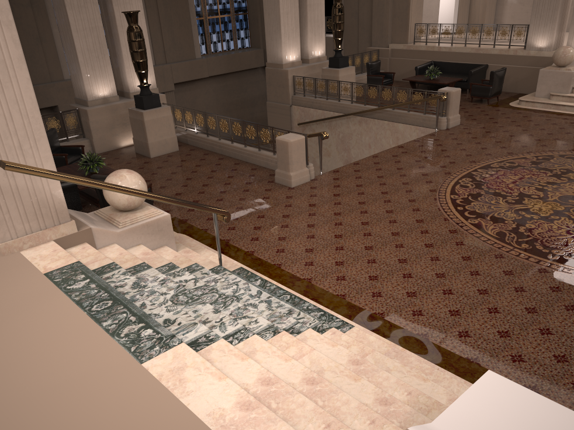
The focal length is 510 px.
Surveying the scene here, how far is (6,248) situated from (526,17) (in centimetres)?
2041

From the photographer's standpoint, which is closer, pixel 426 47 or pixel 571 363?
pixel 571 363

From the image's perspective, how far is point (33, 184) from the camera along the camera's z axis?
16.4ft

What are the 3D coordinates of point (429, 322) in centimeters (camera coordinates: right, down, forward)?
(146, 109, 519)

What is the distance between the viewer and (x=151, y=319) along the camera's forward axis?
380cm

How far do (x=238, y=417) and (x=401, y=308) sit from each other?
9.93 ft

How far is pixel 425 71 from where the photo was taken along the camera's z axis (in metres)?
15.2

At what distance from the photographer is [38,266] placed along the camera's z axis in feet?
15.5

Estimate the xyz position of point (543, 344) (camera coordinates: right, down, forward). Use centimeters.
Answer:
(242, 122, 477)

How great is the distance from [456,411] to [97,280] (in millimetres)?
3068

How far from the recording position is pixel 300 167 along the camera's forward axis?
29.8 ft

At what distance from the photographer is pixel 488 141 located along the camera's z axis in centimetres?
1086

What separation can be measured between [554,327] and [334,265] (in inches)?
99.0

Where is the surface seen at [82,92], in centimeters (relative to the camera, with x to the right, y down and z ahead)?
(-454, -269, 1173)

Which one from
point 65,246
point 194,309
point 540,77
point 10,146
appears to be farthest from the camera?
point 540,77

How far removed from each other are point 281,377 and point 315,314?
1.70 metres

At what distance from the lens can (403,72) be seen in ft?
57.8

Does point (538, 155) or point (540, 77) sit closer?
point (538, 155)

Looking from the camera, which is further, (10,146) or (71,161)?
(71,161)

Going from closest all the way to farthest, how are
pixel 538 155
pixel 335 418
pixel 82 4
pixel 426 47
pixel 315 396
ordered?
1. pixel 335 418
2. pixel 315 396
3. pixel 538 155
4. pixel 82 4
5. pixel 426 47

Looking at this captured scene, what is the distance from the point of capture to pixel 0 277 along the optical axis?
455 cm

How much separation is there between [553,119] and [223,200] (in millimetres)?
8216

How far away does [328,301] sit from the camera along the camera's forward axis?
566 cm
